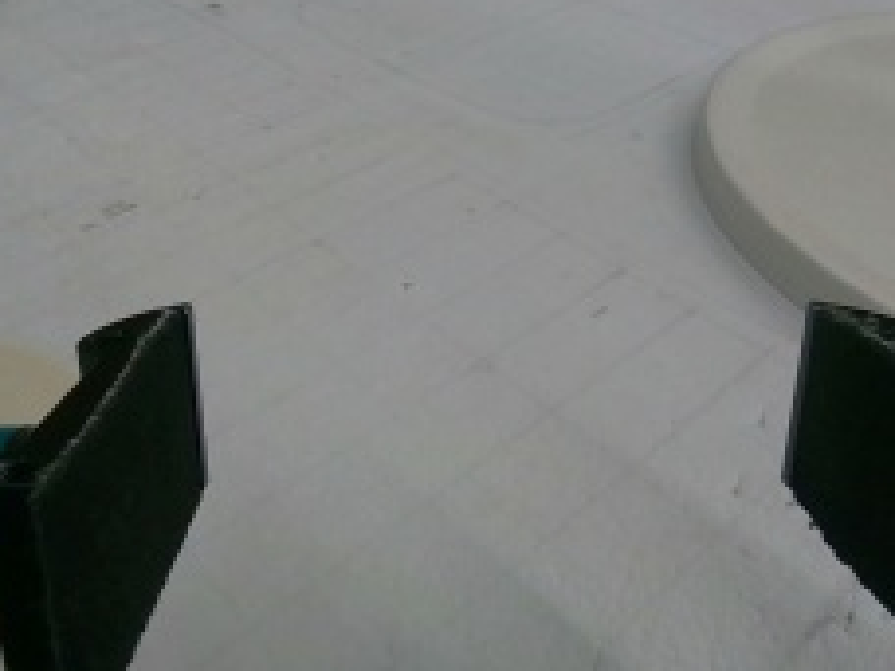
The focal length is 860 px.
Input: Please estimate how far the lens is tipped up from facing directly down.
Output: 49 degrees
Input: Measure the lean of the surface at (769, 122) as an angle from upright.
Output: 88 degrees
